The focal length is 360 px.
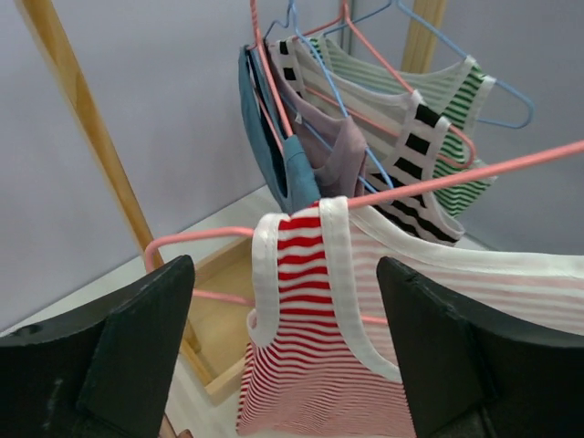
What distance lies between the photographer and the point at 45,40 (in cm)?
24.4

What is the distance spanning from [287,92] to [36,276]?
1.896 ft

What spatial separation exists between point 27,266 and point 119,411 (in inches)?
27.67

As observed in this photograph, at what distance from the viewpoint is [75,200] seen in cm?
63.0

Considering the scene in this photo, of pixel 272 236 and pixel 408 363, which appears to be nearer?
pixel 408 363

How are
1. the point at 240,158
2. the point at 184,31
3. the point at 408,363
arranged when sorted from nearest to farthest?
1. the point at 408,363
2. the point at 184,31
3. the point at 240,158

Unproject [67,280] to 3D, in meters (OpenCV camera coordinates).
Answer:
(-0.453, 0.116, 0.704)

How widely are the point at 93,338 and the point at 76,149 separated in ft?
2.035

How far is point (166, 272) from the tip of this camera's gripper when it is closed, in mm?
50

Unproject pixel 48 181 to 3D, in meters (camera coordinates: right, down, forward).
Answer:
(-0.405, -0.068, 0.583)

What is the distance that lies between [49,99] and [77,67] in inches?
13.40

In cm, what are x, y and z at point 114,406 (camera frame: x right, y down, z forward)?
(-4.3, 4.4, 8.4)

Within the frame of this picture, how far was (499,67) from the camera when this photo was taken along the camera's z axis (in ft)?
2.117

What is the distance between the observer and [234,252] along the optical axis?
0.739 meters

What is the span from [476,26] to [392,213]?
403mm

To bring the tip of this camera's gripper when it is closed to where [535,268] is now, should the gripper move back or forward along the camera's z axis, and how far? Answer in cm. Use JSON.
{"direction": "forward", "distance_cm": 3.0}

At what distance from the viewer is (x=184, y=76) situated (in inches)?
25.51

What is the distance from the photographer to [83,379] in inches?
2.82

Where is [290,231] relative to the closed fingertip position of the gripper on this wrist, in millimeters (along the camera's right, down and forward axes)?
(1, -15, 19)

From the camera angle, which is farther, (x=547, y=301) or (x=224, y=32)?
(x=224, y=32)

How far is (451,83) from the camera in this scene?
446 mm

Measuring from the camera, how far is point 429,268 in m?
0.178

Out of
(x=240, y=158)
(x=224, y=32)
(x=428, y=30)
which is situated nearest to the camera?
(x=428, y=30)

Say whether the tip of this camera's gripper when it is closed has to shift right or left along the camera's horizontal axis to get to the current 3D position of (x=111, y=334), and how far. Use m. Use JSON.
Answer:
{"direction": "left", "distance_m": 0.040}

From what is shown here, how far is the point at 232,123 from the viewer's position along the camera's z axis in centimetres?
77.7

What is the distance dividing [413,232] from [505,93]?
364 mm
